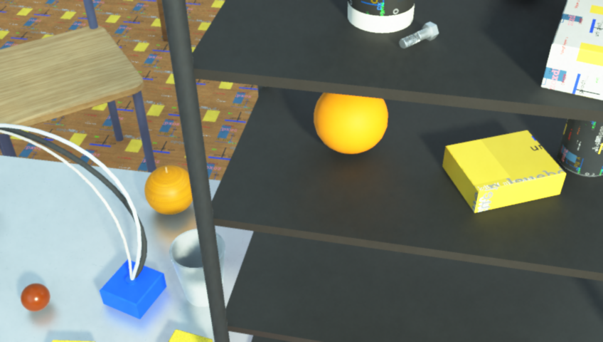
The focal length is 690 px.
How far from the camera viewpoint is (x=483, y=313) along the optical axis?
2.476ft

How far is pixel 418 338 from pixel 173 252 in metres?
0.38

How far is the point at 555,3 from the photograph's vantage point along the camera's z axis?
0.61 meters

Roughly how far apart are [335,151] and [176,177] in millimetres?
441

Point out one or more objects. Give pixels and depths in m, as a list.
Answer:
- bolt (424, 33): 0.555 m
- box (503, 170): 0.646 m
- ball (35, 297): 0.955 m

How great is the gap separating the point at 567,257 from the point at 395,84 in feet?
0.75

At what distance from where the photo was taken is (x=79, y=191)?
117.3 cm

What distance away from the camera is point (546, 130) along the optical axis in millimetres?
738

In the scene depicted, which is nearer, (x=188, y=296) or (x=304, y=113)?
(x=304, y=113)

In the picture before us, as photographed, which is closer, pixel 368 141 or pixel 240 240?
pixel 368 141

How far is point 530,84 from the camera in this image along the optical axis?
1.684ft

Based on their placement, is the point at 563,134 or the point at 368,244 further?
the point at 563,134

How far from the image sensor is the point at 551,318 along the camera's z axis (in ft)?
2.46

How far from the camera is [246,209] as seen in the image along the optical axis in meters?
0.65

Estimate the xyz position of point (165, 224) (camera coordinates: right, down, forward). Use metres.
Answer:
(-0.220, 0.087, 1.109)

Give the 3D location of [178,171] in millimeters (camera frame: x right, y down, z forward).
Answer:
(-197, 1, 1099)

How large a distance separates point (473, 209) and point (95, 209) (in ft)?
2.32

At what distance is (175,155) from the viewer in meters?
2.45
